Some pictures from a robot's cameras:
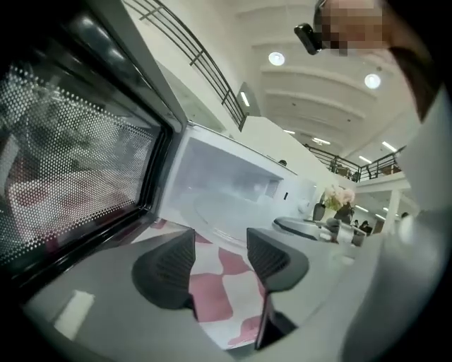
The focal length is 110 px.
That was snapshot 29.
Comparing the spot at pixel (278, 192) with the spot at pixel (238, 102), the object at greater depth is the spot at pixel (238, 102).
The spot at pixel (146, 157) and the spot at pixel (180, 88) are 2.8 metres apart.
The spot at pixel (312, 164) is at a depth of 2.8 metres.
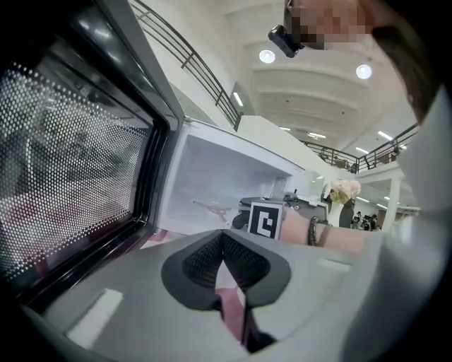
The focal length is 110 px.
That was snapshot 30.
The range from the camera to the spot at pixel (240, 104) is 4.0 metres.
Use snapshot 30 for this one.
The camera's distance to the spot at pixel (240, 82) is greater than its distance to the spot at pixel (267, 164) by 3.1 metres.
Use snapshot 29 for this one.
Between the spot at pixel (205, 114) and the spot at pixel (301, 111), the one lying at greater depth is the spot at pixel (301, 111).
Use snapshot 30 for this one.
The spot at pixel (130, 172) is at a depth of 0.1 metres.
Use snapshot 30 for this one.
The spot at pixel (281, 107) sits 4.6 metres from the camera.
